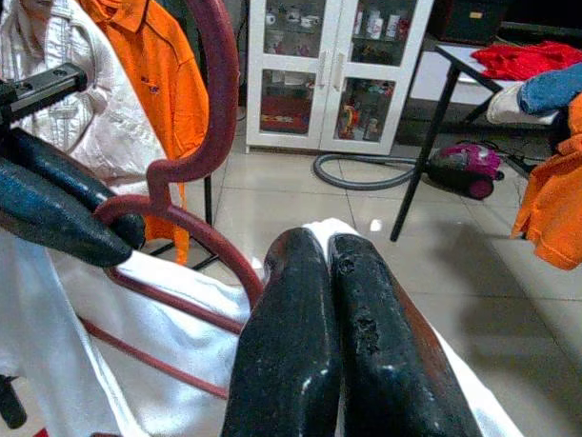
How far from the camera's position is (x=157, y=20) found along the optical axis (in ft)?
2.37

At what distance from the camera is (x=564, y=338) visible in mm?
1117

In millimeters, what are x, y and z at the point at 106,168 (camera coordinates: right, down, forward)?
(-367, -100, 757)

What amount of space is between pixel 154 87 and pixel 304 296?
83.6 centimetres

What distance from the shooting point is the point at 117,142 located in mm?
724

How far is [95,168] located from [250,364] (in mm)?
805

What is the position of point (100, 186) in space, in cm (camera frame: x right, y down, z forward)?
(-8.4, -1.4, 16.8)

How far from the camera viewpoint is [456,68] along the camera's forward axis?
1.02 meters

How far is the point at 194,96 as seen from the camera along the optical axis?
30.11 inches

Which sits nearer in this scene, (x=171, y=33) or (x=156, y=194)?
(x=156, y=194)

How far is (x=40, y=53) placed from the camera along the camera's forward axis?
2.260 feet

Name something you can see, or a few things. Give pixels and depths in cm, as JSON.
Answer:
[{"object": "white garment", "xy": [115, 127], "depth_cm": 70.9}]

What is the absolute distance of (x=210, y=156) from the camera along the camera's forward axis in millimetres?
108

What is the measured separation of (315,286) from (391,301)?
1.3 cm

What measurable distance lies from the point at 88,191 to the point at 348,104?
5.323 feet

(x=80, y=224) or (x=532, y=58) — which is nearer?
(x=80, y=224)

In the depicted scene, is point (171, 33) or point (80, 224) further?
point (171, 33)

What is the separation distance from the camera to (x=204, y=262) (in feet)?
4.04
